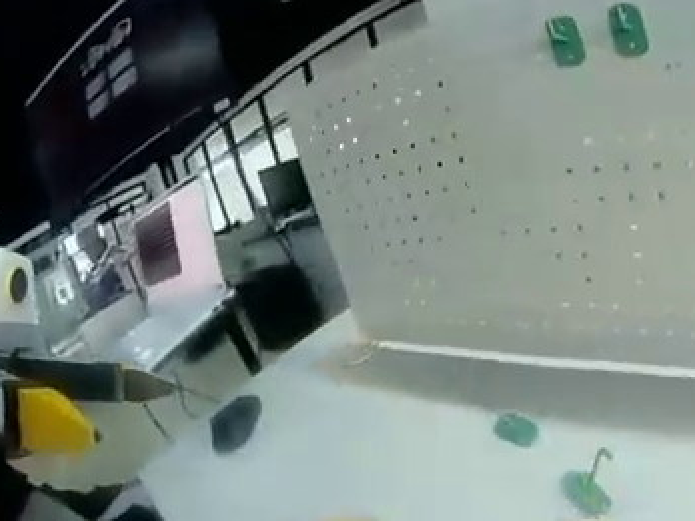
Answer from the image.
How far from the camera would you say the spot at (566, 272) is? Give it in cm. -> Roughly 34.8 cm.
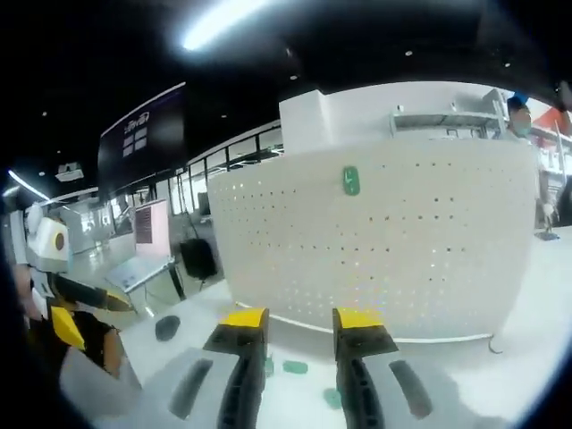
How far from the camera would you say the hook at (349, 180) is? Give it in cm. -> Roughly 27.7 cm.
